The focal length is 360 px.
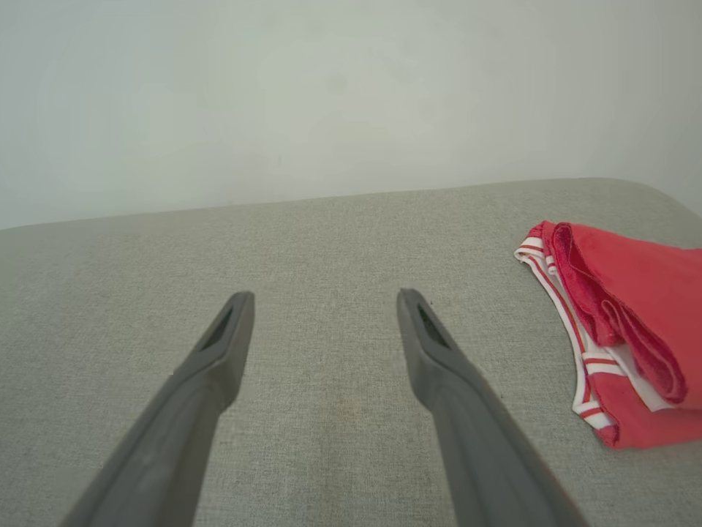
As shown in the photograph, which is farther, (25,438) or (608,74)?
(608,74)

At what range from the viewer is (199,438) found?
0.068 m

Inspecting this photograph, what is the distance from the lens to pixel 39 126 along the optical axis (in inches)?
23.11

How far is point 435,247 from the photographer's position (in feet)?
1.139

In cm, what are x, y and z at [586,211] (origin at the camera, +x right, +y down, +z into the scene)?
(24.9, -5.5, 39.0)

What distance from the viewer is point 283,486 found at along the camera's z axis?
0.194 m

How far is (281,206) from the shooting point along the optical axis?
0.477m

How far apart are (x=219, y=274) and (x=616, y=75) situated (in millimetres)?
585

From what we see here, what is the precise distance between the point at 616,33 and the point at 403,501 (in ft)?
2.013

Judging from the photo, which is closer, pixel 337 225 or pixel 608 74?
pixel 337 225

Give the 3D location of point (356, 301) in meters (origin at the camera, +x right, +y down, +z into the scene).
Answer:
(0.005, 0.031, 0.294)

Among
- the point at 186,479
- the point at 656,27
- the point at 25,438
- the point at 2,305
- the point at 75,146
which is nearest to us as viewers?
the point at 186,479

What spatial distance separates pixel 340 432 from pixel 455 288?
150 mm

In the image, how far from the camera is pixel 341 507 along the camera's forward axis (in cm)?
18.4

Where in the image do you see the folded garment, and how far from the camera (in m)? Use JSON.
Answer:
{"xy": [674, 323], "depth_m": 0.216}

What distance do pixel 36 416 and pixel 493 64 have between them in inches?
25.03

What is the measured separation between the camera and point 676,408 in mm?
195

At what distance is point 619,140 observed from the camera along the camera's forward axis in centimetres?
56.0
